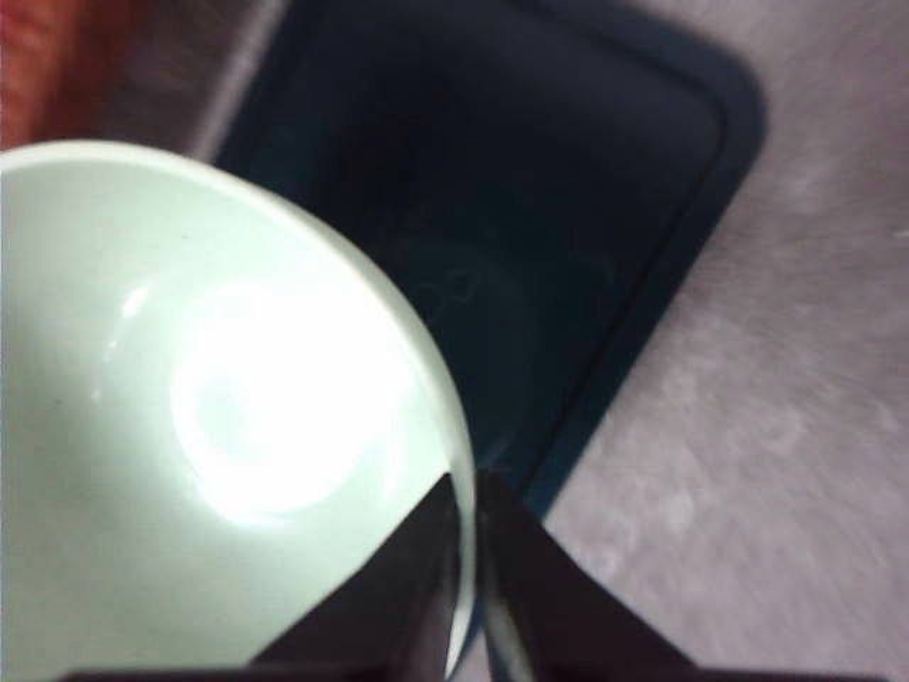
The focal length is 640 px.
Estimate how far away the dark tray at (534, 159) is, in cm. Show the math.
True size ≈ 15.6 cm
Edges: (263, 68), (665, 304)
Size in the image = sqrt((665 - 263)^2 + (304 - 68)^2) = 466 px
Distance from the camera = focal length * true size / size in the image = 640 * 15.6 / 466 = 21.4 cm
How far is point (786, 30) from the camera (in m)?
0.197
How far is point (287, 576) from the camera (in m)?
0.161
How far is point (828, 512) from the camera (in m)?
0.207
